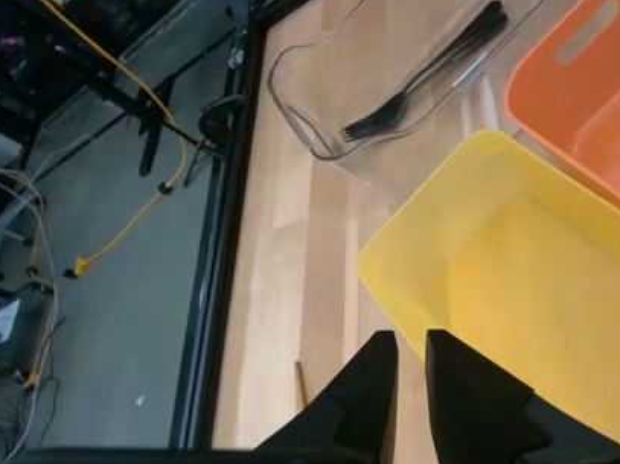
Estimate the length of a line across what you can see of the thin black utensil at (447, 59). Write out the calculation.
True span ~ 17.4 cm
Opposite edges: (353, 141), (503, 12)
Span in the image = sqrt((503 - 353)**2 + (141 - 12)**2) = 198 px
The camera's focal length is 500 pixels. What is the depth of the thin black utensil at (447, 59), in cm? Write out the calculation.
Distance = focal length * true span / span in the image = 500 * 17.4 / 198 = 43.9 cm
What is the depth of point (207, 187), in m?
2.378
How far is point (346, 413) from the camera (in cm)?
6.7
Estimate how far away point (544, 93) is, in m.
0.300
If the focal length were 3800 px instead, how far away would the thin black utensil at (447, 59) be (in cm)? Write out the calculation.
Distance = focal length * true span / span in the image = 3800 * 17.4 / 198 = 333.9 cm
